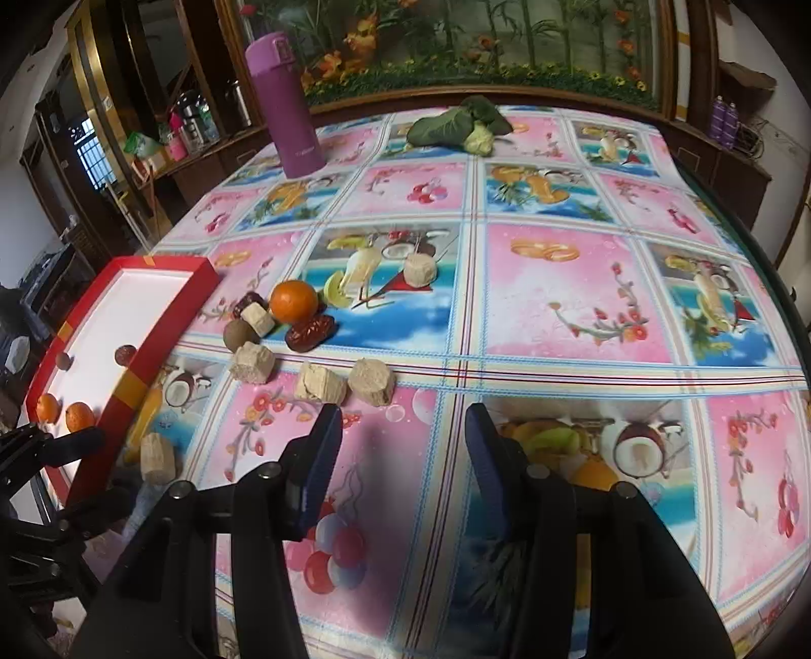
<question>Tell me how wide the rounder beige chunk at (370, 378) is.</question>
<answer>Around 2 centimetres, I'd say.</answer>
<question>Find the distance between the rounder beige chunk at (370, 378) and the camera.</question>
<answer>It's 15 centimetres away.</answer>
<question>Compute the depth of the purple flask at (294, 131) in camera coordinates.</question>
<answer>34 centimetres or so.</answer>
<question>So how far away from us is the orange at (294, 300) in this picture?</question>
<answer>The depth is 18 centimetres.</answer>
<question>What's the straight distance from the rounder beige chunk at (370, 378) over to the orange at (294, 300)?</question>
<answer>I get 7 centimetres.</answer>
